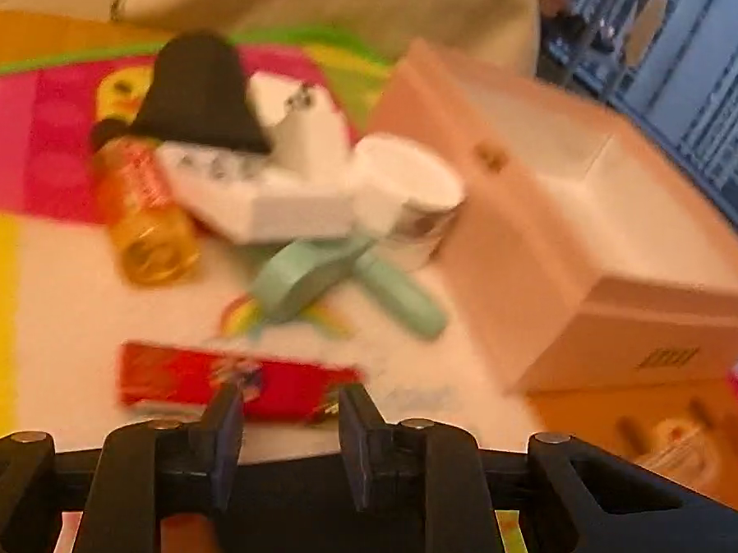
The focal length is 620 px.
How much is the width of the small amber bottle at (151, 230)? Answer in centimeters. about 2.7 cm
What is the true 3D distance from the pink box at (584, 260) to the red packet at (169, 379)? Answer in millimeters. about 154 mm
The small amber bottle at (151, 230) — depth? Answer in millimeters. about 200 mm
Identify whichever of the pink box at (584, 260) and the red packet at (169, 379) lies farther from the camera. the pink box
